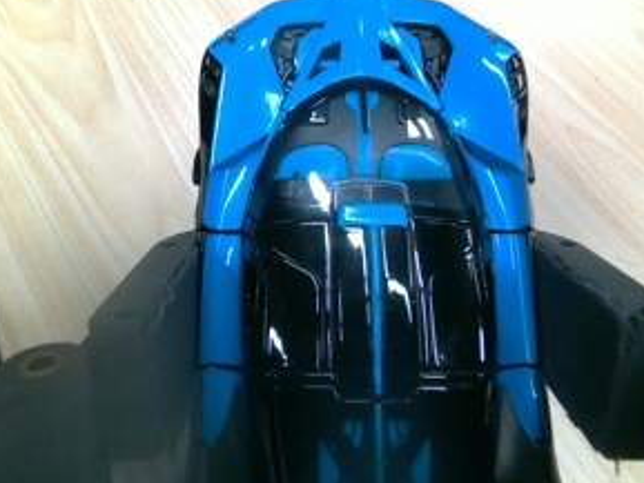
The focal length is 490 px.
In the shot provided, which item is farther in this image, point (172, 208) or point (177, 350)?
point (172, 208)

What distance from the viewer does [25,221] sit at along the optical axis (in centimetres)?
20.4

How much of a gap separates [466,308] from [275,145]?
0.04 metres

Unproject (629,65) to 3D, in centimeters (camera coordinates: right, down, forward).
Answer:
(14.6, -8.4, 22.8)

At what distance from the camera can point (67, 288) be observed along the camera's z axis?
0.19 metres

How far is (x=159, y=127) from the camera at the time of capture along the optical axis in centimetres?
21.9

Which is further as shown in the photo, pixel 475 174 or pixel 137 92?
pixel 137 92

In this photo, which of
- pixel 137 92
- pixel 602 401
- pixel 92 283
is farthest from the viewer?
pixel 137 92

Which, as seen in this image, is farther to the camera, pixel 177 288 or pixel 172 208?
pixel 172 208

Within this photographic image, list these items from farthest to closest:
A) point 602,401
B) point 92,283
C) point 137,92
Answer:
point 137,92 → point 92,283 → point 602,401

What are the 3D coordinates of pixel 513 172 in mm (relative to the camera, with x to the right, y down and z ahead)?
(33, -12, 83)

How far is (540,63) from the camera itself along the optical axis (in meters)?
0.23

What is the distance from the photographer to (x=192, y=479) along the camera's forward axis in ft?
0.25

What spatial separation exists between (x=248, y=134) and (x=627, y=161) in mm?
194

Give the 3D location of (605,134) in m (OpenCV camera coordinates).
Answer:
(0.126, -0.048, 0.215)

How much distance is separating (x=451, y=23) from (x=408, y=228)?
42mm

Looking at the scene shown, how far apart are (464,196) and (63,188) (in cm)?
18.7

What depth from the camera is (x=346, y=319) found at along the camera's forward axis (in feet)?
0.26

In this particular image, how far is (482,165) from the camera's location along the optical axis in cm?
8.3

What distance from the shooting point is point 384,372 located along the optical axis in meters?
0.08

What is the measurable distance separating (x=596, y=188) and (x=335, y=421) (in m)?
0.18

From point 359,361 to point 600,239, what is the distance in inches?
6.39

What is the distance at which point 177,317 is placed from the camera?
72 millimetres
